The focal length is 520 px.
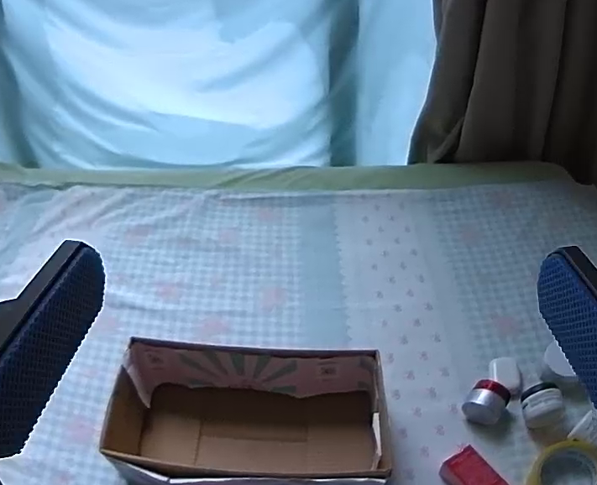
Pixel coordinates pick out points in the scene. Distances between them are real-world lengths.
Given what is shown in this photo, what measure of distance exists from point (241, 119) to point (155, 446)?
850 mm

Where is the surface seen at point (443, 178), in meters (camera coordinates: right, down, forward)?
(0.291, -0.123, 1.008)

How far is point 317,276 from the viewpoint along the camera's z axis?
2.762ft

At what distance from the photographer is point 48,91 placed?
3.960 feet

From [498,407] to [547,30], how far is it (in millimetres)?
705

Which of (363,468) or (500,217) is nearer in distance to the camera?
(363,468)

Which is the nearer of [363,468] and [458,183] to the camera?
[363,468]

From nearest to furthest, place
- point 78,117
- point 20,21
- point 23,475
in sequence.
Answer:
point 23,475, point 20,21, point 78,117

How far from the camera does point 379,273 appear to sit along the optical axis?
83.8cm

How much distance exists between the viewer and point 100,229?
93.7cm

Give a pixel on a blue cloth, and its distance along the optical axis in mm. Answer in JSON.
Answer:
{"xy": [173, 24], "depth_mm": 1070}

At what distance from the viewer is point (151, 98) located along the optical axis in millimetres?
1209

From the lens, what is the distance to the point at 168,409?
2.178ft

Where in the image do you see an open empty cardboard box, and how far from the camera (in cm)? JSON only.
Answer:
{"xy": [244, 431], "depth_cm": 64.3}

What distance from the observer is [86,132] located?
128.9 centimetres

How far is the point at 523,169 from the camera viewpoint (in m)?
1.021

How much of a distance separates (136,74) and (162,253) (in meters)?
0.520

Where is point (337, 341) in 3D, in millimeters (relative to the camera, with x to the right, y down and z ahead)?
(54, 146, 749)

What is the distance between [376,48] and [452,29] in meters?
0.271
